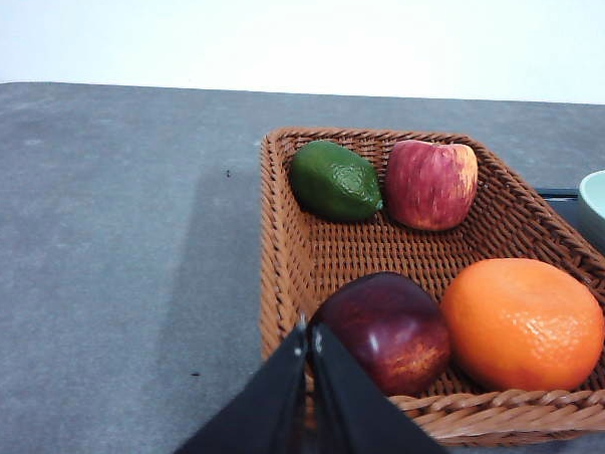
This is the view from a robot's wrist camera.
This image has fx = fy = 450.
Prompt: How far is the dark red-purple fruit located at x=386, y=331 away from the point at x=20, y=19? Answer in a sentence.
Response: The distance from the dark red-purple fruit located at x=386, y=331 to the point at x=20, y=19 is 26.9 inches.

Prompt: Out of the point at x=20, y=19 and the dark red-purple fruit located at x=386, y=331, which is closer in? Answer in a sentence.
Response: For the point at x=20, y=19 versus the dark red-purple fruit located at x=386, y=331, closer to the camera is the dark red-purple fruit located at x=386, y=331.

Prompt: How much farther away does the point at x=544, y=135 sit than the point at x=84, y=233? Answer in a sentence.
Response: Compared with the point at x=84, y=233, the point at x=544, y=135 is farther from the lens by 10.1 inches.

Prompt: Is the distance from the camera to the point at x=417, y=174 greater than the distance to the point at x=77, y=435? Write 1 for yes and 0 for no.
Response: 1

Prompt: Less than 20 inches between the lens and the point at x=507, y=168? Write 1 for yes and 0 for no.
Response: 1

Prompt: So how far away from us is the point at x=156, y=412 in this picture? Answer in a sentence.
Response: The point at x=156, y=412 sits 9.3 inches from the camera.

